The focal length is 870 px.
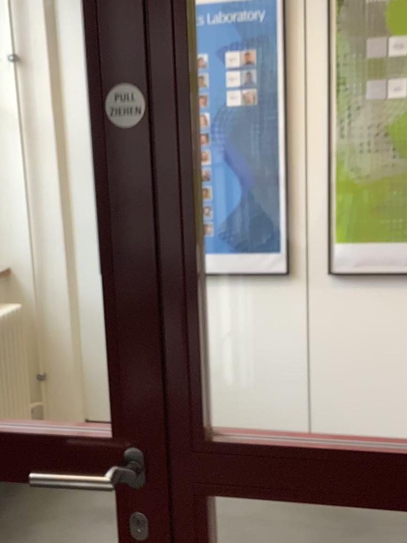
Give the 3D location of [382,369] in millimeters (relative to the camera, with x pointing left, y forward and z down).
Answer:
(-811, 3984, 445)

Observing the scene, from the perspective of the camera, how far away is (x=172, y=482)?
1.36 meters

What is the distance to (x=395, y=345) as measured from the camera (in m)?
3.95

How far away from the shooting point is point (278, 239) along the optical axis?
13.1 feet

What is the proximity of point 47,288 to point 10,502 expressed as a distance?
111 cm

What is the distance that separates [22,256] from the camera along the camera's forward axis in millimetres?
4277

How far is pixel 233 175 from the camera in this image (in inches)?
157

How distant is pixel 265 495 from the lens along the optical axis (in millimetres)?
1334

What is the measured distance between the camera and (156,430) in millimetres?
1348

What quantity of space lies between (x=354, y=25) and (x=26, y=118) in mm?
1562

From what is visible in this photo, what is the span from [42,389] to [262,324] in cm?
116

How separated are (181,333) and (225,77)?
2736 mm

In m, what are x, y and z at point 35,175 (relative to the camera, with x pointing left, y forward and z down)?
(0.81, 4.17, -0.47)

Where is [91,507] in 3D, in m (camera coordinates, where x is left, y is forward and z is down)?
(0.47, 3.59, 0.99)

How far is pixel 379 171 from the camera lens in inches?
150

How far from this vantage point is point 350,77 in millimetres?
3787

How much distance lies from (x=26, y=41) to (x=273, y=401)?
81.0 inches
